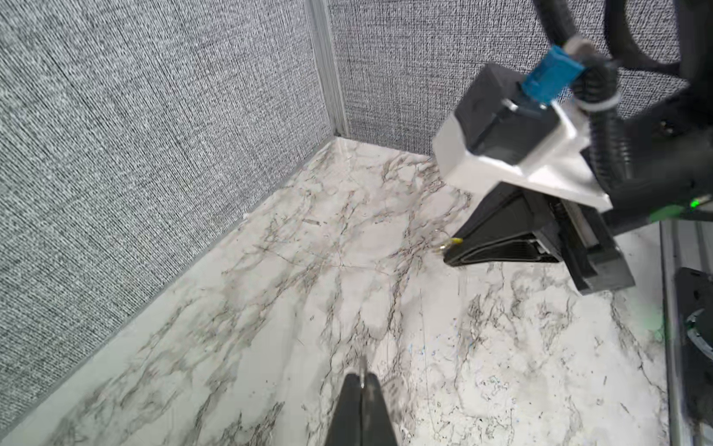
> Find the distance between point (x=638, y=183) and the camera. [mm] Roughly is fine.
Roughly 151 mm
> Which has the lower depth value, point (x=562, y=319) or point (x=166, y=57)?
Point (x=562, y=319)
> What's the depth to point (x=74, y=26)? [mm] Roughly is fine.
Roughly 390 mm
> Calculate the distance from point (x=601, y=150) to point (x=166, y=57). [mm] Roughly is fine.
Roughly 599 mm
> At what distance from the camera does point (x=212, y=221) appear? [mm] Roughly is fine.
Roughly 628 mm
